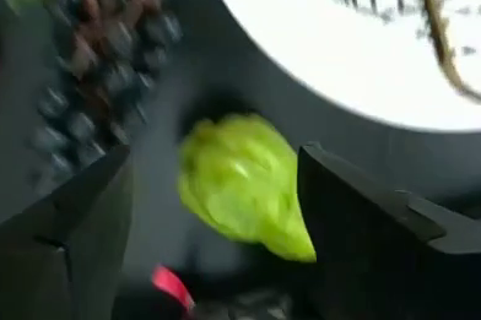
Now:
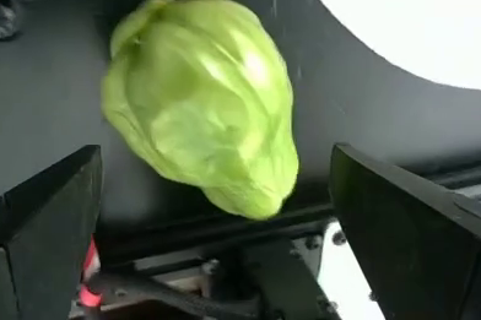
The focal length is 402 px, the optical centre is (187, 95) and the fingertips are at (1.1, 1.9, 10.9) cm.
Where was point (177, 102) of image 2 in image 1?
[218, 190]
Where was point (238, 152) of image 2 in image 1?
[265, 215]
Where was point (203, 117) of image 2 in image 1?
[235, 197]
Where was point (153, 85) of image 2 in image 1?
[203, 181]
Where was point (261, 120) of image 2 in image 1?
[275, 191]
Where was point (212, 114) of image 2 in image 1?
[241, 194]
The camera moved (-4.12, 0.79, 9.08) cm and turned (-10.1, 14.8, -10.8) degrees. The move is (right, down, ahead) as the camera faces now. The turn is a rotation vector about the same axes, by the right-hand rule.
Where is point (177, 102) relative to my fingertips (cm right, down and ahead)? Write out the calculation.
Match in image 1: (218, 190)
Lens distortion: small
Without the rotation = (218, 190) rotated by (10.1, -14.8, 10.8) degrees = (102, 113)
Shift in x = 102 - 177 = -75 px
Pixels from centre = 102 - 187 = -85 px
Depth = (focal length · move right - pixels from centre · move ahead) / shift = (402 · (-4.12) - (-85) · 9.08) / (-75) = (-1656.24 - (-771.8)) / (-75) = -884.44 / (-75) = 11.8 cm
Right of the camera = (x - centre x) · depth / focal length = (177 - 187) · 11.8 / 402 = -0.3 cm
Down from the camera = (y - centre y) · depth / focal length = (102 - 95) · 11.8 / 402 = 0.2 cm
From the fingertips = (right, down, depth) - fingertips = (-0.3, 0.2, 11.8) - (1.1, 1.9, 10.9) = (-1.4, -1.7, 0.9) cm
Between the fingers? maybe
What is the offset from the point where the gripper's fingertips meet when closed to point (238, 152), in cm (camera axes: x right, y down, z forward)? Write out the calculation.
Match in image 1: (265, 215)
Lens distortion: small
Without the rotation = (265, 215) rotated by (10.1, -14.8, 10.8) degrees = (143, 142)
Shift in x = 143 - 238 = -95 px
Pixels from centre = 143 - 187 = -44 px
Depth = (focal length · move right - pixels from centre · move ahead) / shift = (402 · (-4.12) - (-44) · 9.08) / (-95) = (-1656.24 - (-399.52)) / (-95) = -1256.72 / (-95) = 13.2 cm
Right of the camera = (x - centre x) · depth / focal length = (238 - 187) · 13.2 / 402 = 1.7 cm
Down from the camera = (y - centre y) · depth / focal length = (152 - 95) · 13.2 / 402 = 1.9 cm
From the fingertips = (right, down, depth) - fingertips = (1.7, 1.9, 13.2) - (1.1, 1.9, 10.9) = (0.6, 0.0, 2.3) cm
Between the fingers? no
